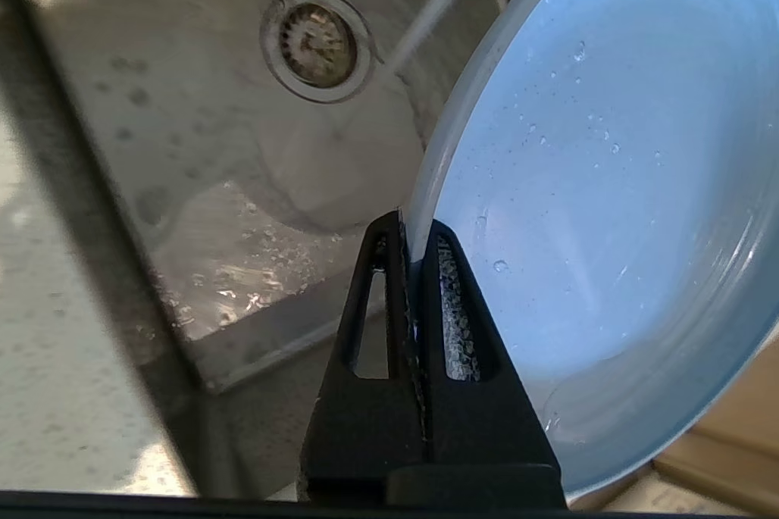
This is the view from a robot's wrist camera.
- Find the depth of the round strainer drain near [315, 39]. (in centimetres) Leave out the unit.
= 50.3
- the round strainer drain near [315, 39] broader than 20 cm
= No.
